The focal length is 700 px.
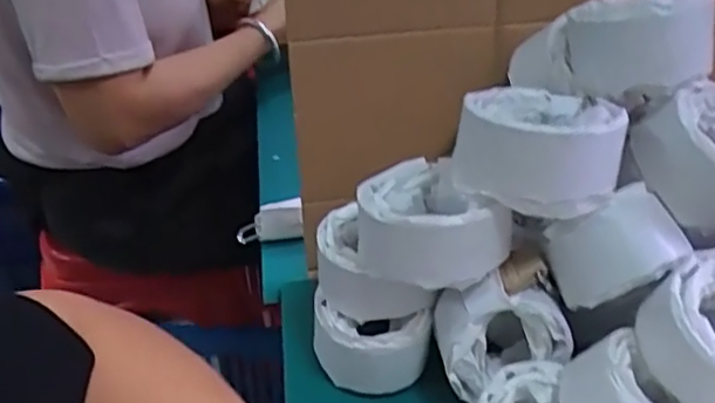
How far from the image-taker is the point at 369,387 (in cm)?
51.3

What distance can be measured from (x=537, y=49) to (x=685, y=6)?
0.358 ft

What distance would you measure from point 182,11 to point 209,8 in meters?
0.09

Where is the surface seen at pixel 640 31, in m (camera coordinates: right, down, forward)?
(0.177, -0.107, 0.440)

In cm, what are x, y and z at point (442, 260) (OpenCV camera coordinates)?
(5.2, 3.6, 43.4)

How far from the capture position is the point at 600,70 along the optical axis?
0.46 metres

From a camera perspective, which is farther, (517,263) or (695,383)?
(517,263)

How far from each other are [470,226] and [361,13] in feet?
0.71

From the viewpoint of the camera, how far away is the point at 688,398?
0.40 m

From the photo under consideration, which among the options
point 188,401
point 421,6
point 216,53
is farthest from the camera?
point 216,53

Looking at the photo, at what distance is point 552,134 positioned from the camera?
0.40 metres

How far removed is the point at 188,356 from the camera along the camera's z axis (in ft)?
1.07

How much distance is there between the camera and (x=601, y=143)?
40.7 centimetres

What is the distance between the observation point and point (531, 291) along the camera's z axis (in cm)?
46.2

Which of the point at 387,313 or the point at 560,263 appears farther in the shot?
the point at 387,313

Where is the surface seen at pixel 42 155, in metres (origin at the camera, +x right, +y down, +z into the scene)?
(-0.390, -0.057, 0.873)

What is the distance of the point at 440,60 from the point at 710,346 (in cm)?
39.2

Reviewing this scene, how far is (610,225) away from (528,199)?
0.06 meters

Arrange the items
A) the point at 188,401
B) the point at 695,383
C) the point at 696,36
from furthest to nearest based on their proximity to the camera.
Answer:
the point at 696,36 > the point at 695,383 > the point at 188,401

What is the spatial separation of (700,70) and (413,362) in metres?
0.27

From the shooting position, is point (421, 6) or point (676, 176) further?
point (421, 6)

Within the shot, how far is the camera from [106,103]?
2.429 ft

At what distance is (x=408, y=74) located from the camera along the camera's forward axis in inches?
27.17
